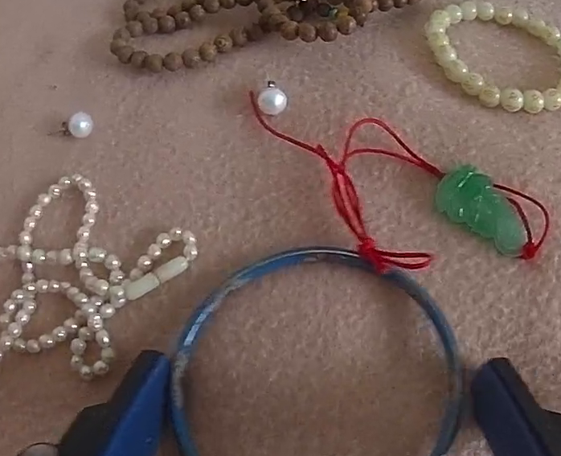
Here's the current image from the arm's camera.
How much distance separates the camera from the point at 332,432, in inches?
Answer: ~4.2 in
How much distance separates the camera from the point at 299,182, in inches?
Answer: ~5.5 in
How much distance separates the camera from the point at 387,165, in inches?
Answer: ~5.5 in
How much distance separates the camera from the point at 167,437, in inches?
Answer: ~4.2 in
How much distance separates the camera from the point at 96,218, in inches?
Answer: ~5.5 in
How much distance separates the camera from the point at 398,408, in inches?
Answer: ~4.2 in
